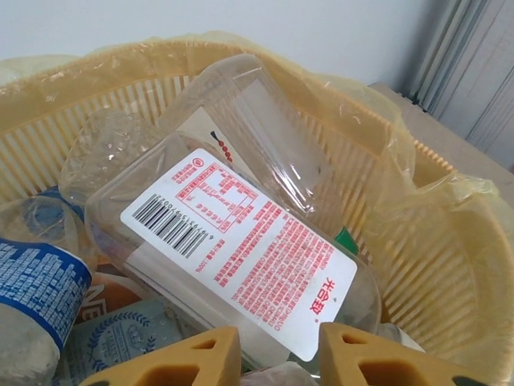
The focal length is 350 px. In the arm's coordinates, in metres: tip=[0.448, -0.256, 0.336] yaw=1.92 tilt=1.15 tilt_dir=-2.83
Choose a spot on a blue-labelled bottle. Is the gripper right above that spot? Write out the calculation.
Blue-labelled bottle: pixel (32, 277)
Spot straight below the gripper: (267, 377)
Offset right in the picture ≈ -0.093 m
Offset up in the picture ≈ 0.033 m
Picture right, in the arm's axes = (cos(yaw), sin(yaw)) = (cos(1.92), sin(1.92)) = (-0.342, 0.940)
Picture up, in the arm's axes = (-sin(yaw), cos(yaw)) = (-0.940, -0.342)
Move = offset right × picture right + offset up × picture up = -0.093 × (-0.342, 0.940) + 0.033 × (-0.940, -0.342) = (0.001, -0.099) m
Target = tip + move = (0.448, -0.256) + (0.001, -0.099) = (0.449, -0.355) m
Distance to move = √(0.001² + (-0.099)²) = 0.099 m
Lined up (within 0.02 m)? 0.099 ≥ 0.02, so no
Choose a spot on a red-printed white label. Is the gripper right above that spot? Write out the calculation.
Red-printed white label: pixel (242, 241)
Spot straight below the gripper: (267, 377)
Offset right in the picture ≈ -0.012 m
Offset up in the picture ≈ 0.049 m
Picture right, in the arm's axes = (cos(yaw), sin(yaw)) = (cos(1.92), sin(1.92)) = (-0.342, 0.940)
Picture up, in the arm's axes = (-sin(yaw), cos(yaw)) = (-0.940, -0.342)
Move = offset right × picture right + offset up × picture up = -0.012 × (-0.342, 0.940) + 0.049 × (-0.940, -0.342) = (-0.042, -0.028) m
Target = tip + move = (0.448, -0.256) + (-0.042, -0.028) = (0.406, -0.284) m
Distance to move = √((-0.042)² + (-0.028)²) = 0.050 m
Lined up (within 0.02 m)? 0.050 ≥ 0.02, so no
